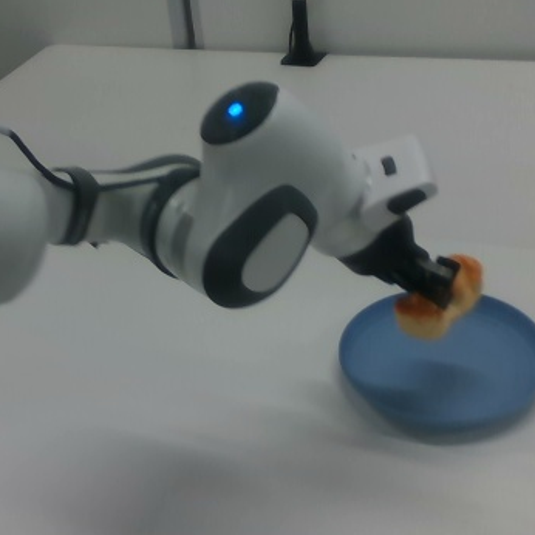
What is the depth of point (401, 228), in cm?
84.2
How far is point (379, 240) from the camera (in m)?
0.83
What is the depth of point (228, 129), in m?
0.72
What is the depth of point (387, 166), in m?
0.80
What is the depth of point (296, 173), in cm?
74.0
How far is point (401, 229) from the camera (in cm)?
84.2
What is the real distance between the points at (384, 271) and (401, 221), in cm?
4.8
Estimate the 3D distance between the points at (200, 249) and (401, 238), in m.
0.21
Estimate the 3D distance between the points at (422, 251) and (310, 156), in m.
0.19
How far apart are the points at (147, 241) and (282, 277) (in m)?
0.12
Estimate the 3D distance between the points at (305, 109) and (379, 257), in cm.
17.5
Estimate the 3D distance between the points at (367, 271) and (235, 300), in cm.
16.6
